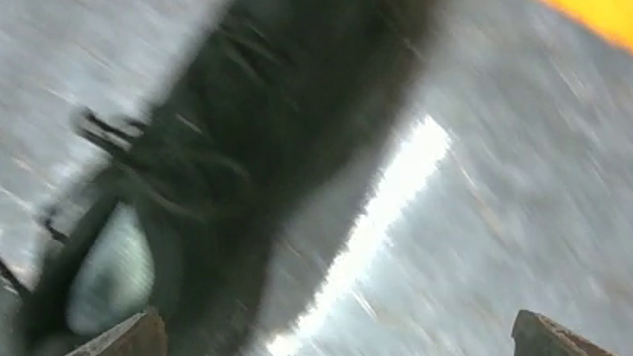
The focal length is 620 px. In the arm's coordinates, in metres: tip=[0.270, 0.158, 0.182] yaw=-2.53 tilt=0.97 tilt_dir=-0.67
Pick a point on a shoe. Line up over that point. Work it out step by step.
Shoe: at (305, 34)
Going straight down, the gripper lands at: (475, 298)
Gap right in the picture ≈ -0.058 m
Gap up in the picture ≈ 0.118 m
Picture right, in the arm's axes = (cos(yaw), sin(yaw)) = (cos(-2.53), sin(-2.53)) = (-0.819, -0.574)
Picture up, in the arm's axes = (-sin(yaw), cos(yaw)) = (0.574, -0.819)
Move = gap right × picture right + gap up × picture up = -0.058 × (-0.819, -0.574) + 0.118 × (0.574, -0.819) = (0.115, -0.063) m
Goal = tip + move = (0.270, 0.158) + (0.115, -0.063) = (0.385, 0.095) m
Distance to move = √(0.115² + (-0.063)²) = 0.131 m
Lined up to begin with (within 0.02 m)? 0.131 ≥ 0.02, so no
